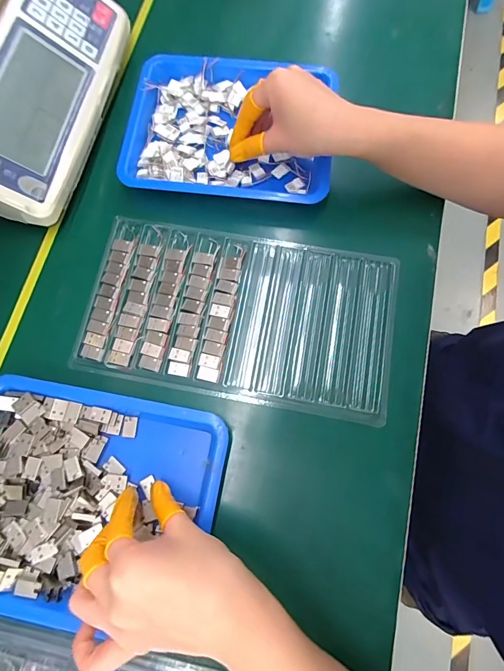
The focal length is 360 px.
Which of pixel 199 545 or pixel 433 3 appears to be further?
pixel 433 3

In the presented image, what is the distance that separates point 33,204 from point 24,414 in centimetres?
19.7

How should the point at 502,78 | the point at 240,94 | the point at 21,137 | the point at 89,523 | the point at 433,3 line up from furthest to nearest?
1. the point at 502,78
2. the point at 433,3
3. the point at 240,94
4. the point at 21,137
5. the point at 89,523

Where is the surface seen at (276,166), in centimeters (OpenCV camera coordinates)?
(2.6, -18.0, 38.8)

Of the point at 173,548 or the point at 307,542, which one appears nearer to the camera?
the point at 173,548

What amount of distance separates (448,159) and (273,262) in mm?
181

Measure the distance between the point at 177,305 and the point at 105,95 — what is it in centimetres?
26.2

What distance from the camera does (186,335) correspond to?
34.2 cm

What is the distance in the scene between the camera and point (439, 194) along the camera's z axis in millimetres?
359

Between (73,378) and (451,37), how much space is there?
59.8cm

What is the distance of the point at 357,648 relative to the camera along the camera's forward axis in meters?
0.28

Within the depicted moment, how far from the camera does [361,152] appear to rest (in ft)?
1.06

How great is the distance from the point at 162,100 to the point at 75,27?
10.7 cm

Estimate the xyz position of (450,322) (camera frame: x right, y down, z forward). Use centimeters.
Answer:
(59.9, -4.1, 109.9)

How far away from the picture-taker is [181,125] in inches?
15.90

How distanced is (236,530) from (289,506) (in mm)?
51

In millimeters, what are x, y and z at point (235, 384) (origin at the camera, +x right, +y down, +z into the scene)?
(-15, 45, 333)

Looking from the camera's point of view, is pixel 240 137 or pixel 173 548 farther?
pixel 240 137

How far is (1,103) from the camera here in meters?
0.34

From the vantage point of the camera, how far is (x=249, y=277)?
0.36m

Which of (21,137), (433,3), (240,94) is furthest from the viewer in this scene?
(433,3)

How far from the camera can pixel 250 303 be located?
0.35m

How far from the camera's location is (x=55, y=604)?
27.7cm
